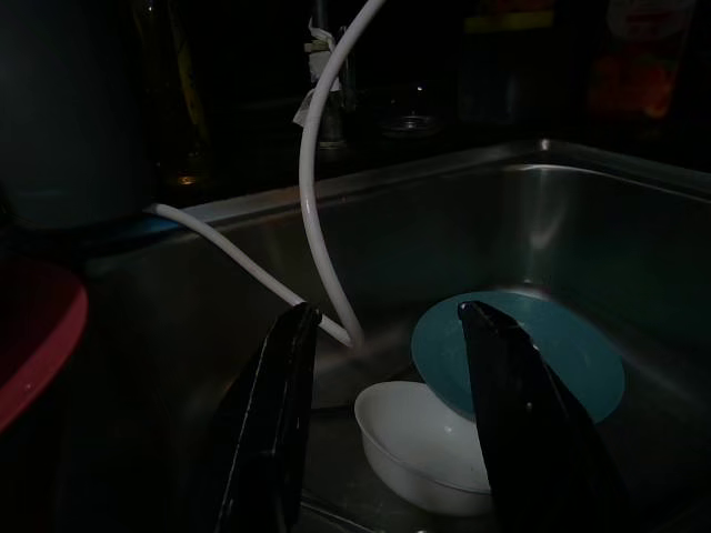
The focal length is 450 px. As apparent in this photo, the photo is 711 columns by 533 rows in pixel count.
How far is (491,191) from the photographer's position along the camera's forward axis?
0.51 metres

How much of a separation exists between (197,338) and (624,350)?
43.2 cm

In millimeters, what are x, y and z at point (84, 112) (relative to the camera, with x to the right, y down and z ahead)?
(-186, -104, 314)

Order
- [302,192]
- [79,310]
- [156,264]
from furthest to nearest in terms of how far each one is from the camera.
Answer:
[156,264], [302,192], [79,310]

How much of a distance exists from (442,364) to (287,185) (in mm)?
242

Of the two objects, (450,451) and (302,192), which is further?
(450,451)

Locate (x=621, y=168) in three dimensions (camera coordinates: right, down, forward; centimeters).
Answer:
(27.2, -9.7, 46.2)

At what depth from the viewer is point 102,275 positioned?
13.82 inches

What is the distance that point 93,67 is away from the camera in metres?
0.31

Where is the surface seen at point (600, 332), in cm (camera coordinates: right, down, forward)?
(26.7, 7.6, 49.2)

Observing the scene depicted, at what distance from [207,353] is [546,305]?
0.39 meters

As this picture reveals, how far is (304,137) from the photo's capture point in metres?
0.32

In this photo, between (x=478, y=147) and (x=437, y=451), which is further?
(x=478, y=147)

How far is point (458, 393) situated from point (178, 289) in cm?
27.8

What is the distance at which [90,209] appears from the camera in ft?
1.09

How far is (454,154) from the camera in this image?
19.55 inches

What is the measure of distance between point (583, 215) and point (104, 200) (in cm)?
46.0

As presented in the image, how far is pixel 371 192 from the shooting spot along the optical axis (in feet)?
1.50

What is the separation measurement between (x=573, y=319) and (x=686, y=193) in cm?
17.6

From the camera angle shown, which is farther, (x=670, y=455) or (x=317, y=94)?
(x=670, y=455)

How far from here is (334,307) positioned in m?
0.31

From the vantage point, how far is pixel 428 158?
48.7cm

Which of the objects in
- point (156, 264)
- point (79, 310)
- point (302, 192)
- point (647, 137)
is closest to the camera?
point (79, 310)
